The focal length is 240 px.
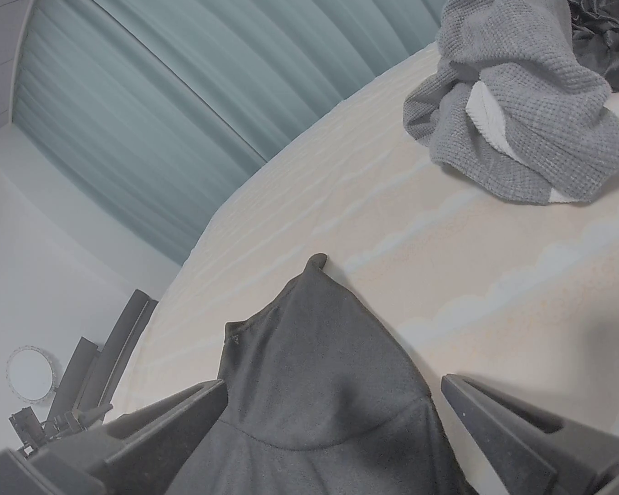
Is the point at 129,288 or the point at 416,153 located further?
the point at 129,288

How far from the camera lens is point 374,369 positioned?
0.103 m

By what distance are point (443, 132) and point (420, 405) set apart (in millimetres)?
174

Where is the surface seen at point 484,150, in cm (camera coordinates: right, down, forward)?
(11.5, -6.7, 12.8)

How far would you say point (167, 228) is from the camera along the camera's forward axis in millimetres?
2015

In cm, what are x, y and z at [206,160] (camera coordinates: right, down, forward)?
(-69.6, -58.2, 148.5)

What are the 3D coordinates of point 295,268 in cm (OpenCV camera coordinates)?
(-1.4, 2.2, 24.7)

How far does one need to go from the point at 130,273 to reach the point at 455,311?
2.554m

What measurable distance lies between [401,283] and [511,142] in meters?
0.110

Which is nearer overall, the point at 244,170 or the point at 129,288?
the point at 244,170

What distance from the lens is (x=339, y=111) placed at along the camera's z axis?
726 mm

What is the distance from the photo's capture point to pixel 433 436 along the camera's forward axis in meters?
0.064

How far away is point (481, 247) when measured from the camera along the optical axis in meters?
0.114

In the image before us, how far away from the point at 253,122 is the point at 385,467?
1.494 m

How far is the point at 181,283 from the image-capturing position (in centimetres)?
78.0

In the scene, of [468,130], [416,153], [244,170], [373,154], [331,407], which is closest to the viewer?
[331,407]

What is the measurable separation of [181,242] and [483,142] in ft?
7.894

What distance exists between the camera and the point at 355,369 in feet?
0.365

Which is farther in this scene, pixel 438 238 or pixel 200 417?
pixel 438 238

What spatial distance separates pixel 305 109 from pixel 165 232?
1.694m

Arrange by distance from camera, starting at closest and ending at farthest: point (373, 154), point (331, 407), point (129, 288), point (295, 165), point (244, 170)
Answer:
1. point (331, 407)
2. point (373, 154)
3. point (295, 165)
4. point (244, 170)
5. point (129, 288)

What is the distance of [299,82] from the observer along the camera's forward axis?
1.093 meters

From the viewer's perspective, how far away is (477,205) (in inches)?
5.19
